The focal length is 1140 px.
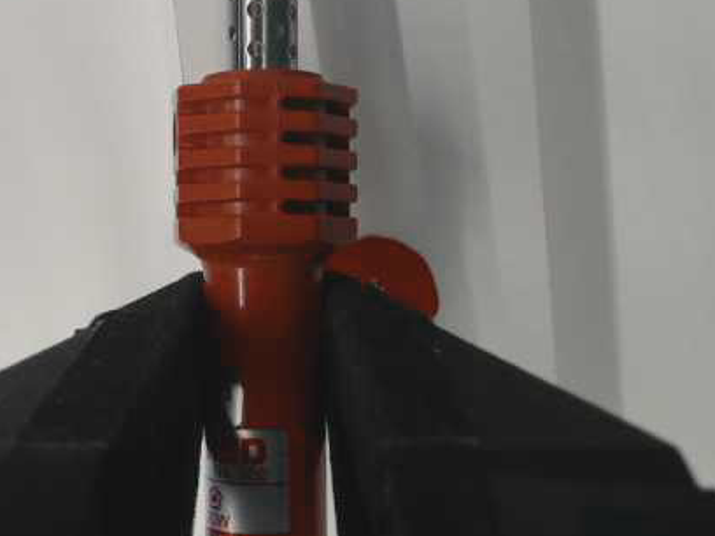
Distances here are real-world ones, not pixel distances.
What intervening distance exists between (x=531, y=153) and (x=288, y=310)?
6.8 cm

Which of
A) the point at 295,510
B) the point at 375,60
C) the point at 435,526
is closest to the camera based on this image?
the point at 435,526

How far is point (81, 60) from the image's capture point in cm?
20.2

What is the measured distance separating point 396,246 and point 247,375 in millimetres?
48

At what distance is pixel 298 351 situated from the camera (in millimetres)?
147

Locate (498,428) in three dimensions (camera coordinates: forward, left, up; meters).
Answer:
(0.089, -0.011, -0.012)

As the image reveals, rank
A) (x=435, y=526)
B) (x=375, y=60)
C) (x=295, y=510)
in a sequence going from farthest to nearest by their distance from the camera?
1. (x=375, y=60)
2. (x=295, y=510)
3. (x=435, y=526)

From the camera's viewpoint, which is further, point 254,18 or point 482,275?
point 482,275

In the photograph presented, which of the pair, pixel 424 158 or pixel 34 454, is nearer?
pixel 34 454

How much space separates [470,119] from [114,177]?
2.56 inches

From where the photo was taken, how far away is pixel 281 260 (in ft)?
0.481

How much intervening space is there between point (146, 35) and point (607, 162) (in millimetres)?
84

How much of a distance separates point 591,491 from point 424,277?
0.356 feet

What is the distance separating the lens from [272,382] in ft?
0.477

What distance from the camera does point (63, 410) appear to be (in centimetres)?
9.3

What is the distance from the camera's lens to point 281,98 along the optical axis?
0.478 feet

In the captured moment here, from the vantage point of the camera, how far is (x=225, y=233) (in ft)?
0.468

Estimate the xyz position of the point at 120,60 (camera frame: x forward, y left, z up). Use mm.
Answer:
(202, 43, 37)

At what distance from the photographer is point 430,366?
0.352ft

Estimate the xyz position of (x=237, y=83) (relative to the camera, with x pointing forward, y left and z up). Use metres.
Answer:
(0.145, 0.015, 0.024)

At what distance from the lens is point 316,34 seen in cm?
18.4
